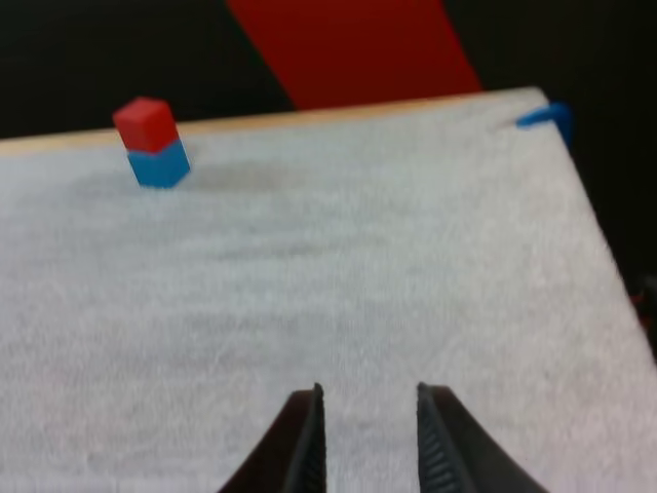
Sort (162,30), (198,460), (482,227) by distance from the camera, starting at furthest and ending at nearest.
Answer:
(162,30) → (482,227) → (198,460)

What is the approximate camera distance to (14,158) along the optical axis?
0.741 m

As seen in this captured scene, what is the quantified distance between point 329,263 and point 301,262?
0.080 ft

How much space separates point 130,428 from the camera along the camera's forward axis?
0.425 metres

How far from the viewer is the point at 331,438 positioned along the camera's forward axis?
15.81 inches

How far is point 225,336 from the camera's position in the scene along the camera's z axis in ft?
1.570

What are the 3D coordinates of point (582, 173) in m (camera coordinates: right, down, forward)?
(0.432, -0.146, 1.103)

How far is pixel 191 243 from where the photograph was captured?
572mm

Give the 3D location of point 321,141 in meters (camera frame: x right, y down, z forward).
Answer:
(-0.016, -0.126, 0.685)

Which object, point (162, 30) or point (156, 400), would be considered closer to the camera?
point (156, 400)

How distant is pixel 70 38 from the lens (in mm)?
980

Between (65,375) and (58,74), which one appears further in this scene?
(58,74)

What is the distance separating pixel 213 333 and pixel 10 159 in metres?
0.422

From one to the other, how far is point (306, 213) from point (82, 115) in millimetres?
650

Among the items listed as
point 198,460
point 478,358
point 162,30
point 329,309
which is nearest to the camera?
point 198,460

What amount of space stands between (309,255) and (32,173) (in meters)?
0.373

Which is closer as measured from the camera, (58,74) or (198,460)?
(198,460)

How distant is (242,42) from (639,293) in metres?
0.864

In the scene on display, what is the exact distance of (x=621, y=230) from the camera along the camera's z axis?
118.5 centimetres

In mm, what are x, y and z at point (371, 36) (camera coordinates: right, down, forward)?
(54, -337, 963)

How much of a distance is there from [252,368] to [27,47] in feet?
2.617

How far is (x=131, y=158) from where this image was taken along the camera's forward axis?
2.089ft

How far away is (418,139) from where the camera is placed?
26.20 inches
